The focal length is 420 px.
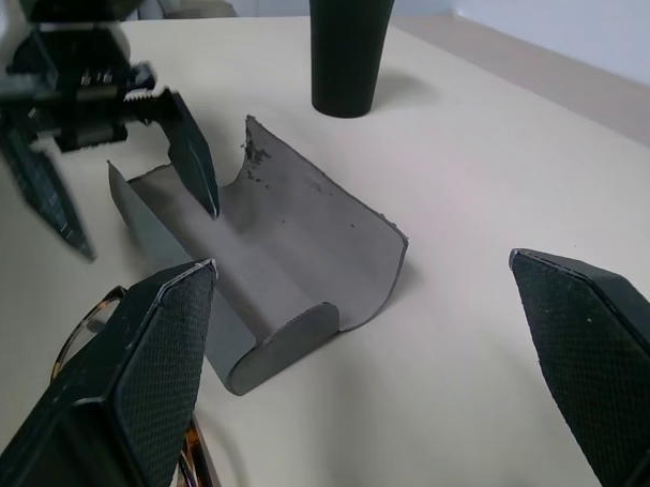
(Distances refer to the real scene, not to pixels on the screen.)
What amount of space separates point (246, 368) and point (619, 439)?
0.431 ft

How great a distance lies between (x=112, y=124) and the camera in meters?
0.229

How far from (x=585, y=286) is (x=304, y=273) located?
0.579 ft

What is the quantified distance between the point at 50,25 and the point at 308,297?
0.178 m

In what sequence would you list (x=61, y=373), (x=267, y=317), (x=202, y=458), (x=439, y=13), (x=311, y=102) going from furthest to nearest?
(x=439, y=13)
(x=311, y=102)
(x=267, y=317)
(x=202, y=458)
(x=61, y=373)

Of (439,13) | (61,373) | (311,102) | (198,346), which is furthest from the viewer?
(439,13)

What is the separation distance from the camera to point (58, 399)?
0.180 ft

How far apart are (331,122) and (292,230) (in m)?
0.183

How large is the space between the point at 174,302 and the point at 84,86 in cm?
17.9

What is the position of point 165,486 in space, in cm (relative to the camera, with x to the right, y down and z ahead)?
(-2.6, 4.0, 6.9)

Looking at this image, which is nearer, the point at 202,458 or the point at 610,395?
the point at 610,395

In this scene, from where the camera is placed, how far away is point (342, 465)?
0.161 meters

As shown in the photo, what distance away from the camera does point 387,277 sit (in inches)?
8.82

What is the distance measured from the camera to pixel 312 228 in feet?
0.850

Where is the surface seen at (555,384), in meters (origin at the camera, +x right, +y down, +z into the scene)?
(0.046, 0.028, 0.083)

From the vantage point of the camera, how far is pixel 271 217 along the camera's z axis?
0.898ft

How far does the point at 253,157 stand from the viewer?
0.931 feet

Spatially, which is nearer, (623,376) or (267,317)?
(623,376)

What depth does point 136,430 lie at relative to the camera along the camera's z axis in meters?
0.060

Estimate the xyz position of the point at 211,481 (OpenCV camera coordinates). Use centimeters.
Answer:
(-4.2, 8.7, 15.3)

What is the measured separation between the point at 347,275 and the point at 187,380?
0.167 metres

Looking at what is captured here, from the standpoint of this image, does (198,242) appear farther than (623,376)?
Yes

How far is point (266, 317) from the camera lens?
0.708 feet
